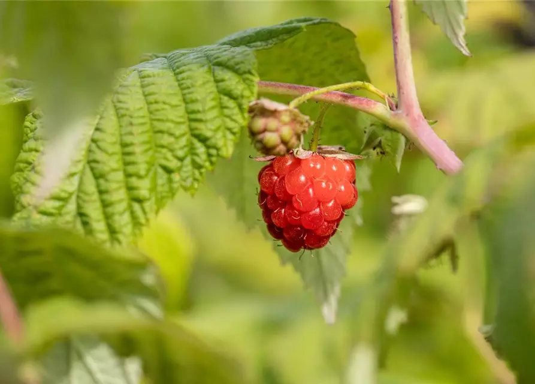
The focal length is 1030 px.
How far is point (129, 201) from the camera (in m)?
0.20
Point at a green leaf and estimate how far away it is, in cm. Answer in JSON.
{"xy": [138, 144], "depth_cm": 20.0}
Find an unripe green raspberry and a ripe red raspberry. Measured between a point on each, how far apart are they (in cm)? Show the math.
Unripe green raspberry: pixel (275, 126), depth: about 19.2 cm
Ripe red raspberry: pixel (306, 198), depth: about 21.1 cm
Gap in the image plane: about 1.5 cm
Depth gap = 21.1 - 19.2 = 1.9 cm
Distance = sqrt(gap in the image plane^2 + depth gap^2) = sqrt(1.5^2 + 1.9^2) = 2.4 cm
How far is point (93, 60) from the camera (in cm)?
13.6
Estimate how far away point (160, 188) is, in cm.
20.0
